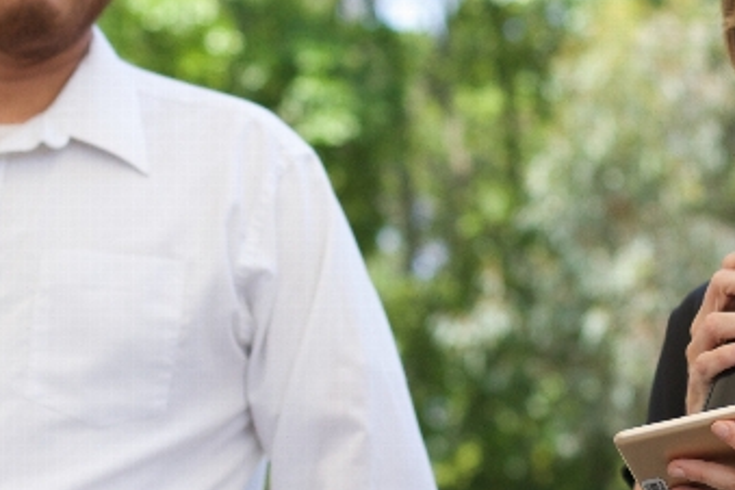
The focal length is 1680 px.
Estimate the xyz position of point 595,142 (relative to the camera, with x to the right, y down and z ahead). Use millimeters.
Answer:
(1817, -821, 13307)

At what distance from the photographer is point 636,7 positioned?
13.9 meters

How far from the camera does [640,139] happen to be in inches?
518

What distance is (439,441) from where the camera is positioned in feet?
55.8

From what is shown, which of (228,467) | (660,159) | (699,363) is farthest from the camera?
(660,159)

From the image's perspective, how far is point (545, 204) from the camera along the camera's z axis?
45.7 feet

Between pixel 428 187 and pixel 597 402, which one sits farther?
pixel 428 187

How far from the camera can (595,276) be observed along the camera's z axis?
1360 cm

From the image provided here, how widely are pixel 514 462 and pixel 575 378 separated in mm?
3263

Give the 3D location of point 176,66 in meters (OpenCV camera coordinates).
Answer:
(-1.57, -1.47, 13.79)

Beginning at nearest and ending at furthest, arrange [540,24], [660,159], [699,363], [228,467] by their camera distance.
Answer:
[699,363] < [228,467] < [660,159] < [540,24]

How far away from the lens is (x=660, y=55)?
1311cm

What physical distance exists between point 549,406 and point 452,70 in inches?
180

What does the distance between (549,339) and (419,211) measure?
11.4 feet

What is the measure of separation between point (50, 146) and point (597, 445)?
12.5 m

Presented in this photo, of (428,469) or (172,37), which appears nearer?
(428,469)

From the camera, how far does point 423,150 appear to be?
1779 cm

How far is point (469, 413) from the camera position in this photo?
17139 mm

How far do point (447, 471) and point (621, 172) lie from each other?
5.62m

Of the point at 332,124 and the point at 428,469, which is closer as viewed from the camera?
the point at 428,469

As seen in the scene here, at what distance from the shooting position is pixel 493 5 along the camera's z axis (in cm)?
1806

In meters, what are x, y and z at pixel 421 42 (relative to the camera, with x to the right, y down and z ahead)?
(0.58, -2.19, 18.02)

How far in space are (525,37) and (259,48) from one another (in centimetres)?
414
